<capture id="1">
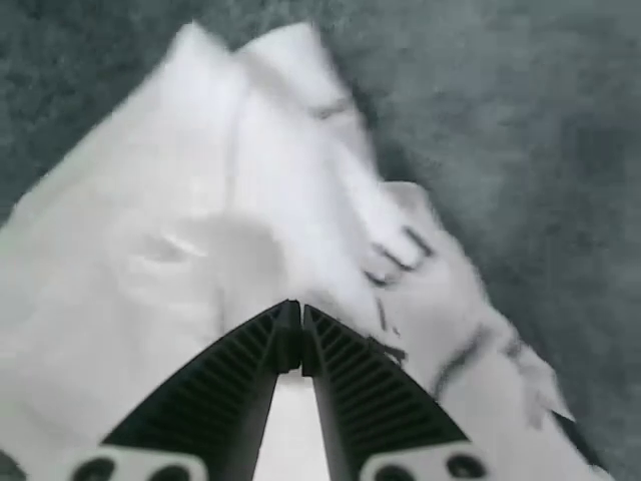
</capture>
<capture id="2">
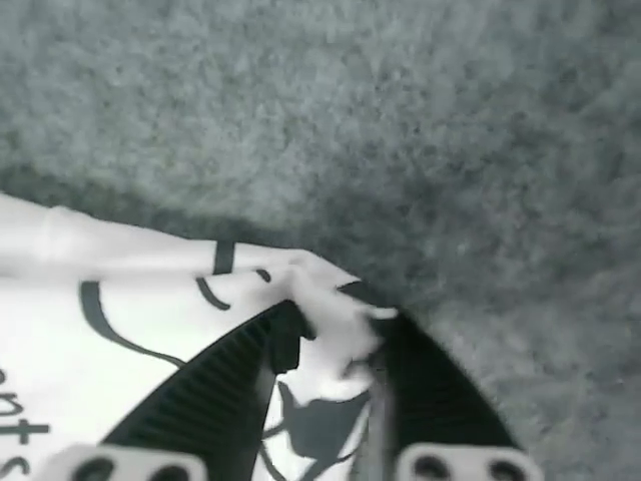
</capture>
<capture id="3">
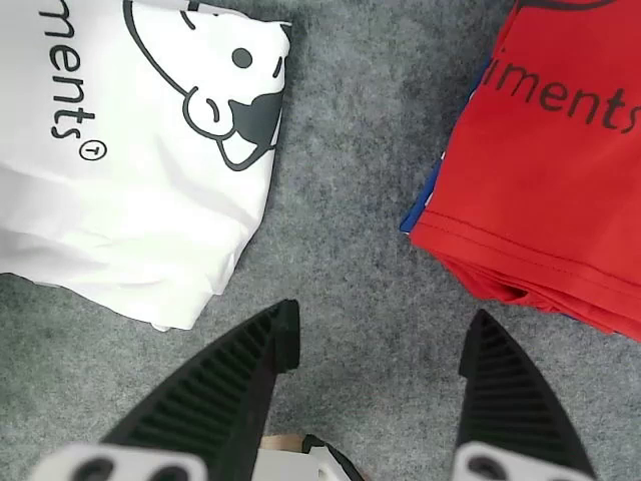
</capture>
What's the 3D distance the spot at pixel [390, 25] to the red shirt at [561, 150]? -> Estimated: 4.0 in.
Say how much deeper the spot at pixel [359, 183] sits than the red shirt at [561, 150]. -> 1.5 in behind.
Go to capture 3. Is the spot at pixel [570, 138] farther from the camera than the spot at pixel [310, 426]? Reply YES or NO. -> NO
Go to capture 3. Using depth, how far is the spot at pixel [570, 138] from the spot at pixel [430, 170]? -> I get 2.6 in.
